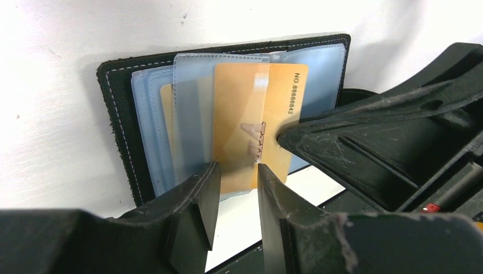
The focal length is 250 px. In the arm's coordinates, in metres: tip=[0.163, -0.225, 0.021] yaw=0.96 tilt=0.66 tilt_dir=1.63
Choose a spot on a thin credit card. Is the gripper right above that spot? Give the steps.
Thin credit card: at (240, 78)
Spot straight below the gripper: (230, 160)
Offset right in the picture: about 0.006 m
Offset up in the picture: about 0.052 m
Picture right, in the arm's axes = (cos(yaw), sin(yaw)) = (cos(0.96), sin(0.96)) = (0.574, 0.819)
Picture up, in the arm's axes = (-sin(yaw), cos(yaw)) = (-0.819, 0.574)
Move = offset right * picture right + offset up * picture up = 0.006 * (0.574, 0.819) + 0.052 * (-0.819, 0.574) = (-0.039, 0.035) m
New position = tip + move = (0.163, -0.225) + (-0.039, 0.035) = (0.124, -0.190) m
Distance to move = sqrt((-0.039)^2 + 0.035^2) = 0.052 m
Lined up (within 0.02 m)? 0.052 >= 0.02, so no
